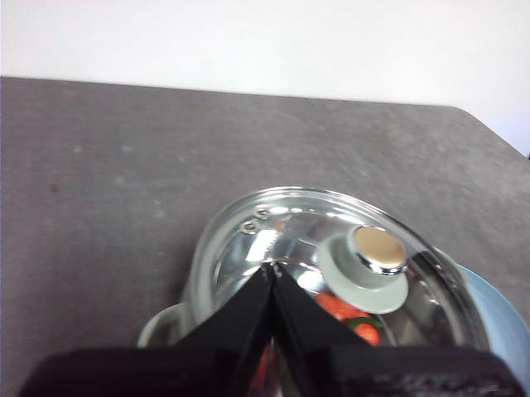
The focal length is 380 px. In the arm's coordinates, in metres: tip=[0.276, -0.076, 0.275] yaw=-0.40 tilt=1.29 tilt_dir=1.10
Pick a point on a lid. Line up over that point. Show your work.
Lid: at (291, 225)
Spot straight below the gripper: below the picture
Gap right in the picture: about 0.052 m
Gap up in the picture: about 0.193 m
Picture right, in the arm's axes = (cos(yaw), sin(yaw)) = (cos(-0.40), sin(-0.40)) = (0.921, -0.389)
Picture up, in the arm's axes = (-sin(yaw), cos(yaw)) = (0.389, 0.921)
Move = gap right * picture right + gap up * picture up = 0.052 * (0.921, -0.389) + 0.193 * (0.389, 0.921) = (0.123, 0.158) m
New position = tip + move = (0.276, -0.076) + (0.123, 0.158) = (0.399, 0.082) m
Distance to move = sqrt(0.123^2 + 0.158^2) = 0.200 m
Already lined up (within 0.02 m)? 0.200 >= 0.02, so no
